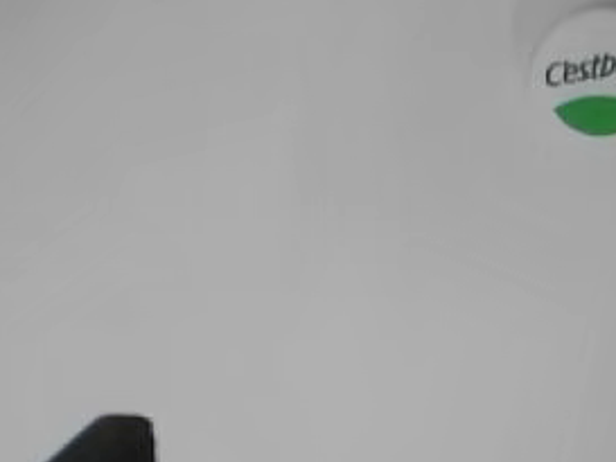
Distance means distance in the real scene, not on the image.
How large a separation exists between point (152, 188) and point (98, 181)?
0.50 inches

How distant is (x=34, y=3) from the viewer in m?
0.255

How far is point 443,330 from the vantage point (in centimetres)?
24.7

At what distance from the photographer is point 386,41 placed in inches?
9.37

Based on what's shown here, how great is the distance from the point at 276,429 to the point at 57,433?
54 mm

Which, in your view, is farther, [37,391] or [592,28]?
[37,391]

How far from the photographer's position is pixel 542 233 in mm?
238

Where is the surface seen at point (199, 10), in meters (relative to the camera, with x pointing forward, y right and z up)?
(0.246, -0.023, 0.048)

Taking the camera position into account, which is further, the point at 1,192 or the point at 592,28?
the point at 1,192

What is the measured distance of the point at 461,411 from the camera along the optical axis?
249mm

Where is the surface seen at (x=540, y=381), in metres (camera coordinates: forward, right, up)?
(0.244, 0.052, -0.034)

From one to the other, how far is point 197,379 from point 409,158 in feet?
0.238

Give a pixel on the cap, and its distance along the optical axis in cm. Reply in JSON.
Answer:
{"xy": [601, 68], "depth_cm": 21.7}

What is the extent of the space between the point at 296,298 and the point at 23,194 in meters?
0.067

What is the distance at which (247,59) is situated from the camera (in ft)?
0.806

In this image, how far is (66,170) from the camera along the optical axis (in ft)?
0.853

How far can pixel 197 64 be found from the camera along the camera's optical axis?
248mm
